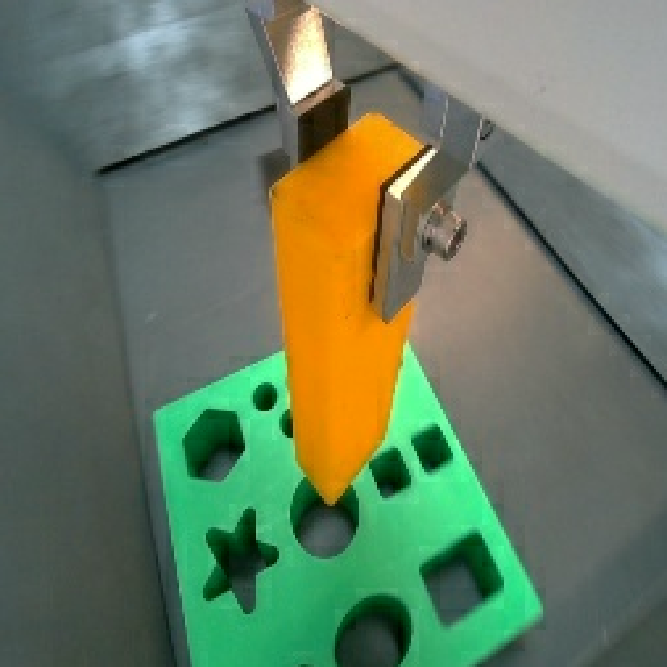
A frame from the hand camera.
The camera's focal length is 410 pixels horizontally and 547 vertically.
Input: Estimate the distance from the camera to the board located at (467, 499). (in mm) Number only.
Output: 319
Input: Which has the lower depth value, the point at (222, 333) or the point at (568, 547)?
Output: point at (568, 547)
Input: Distance from camera to the point at (101, 578): does it exceed 200mm?
Output: Yep
Input: What's the length of the vector from the point at (349, 380) to the board located at (467, 499)? (in mm) Number only.
Output: 200
Input: How far into the scene is the point at (349, 380), counting from the camera? (in mm) Number only.
Output: 165
Input: Which sits in front relative to the camera, the point at (473, 647) or the point at (301, 188)?
Output: point at (301, 188)
Input: how far the point at (301, 188) from the point at (222, 333)
(in mm) Number only.
Output: 347
Input: If I'm looking through this camera, how far away is the point at (180, 235)? (in mm) Number only.
Output: 525
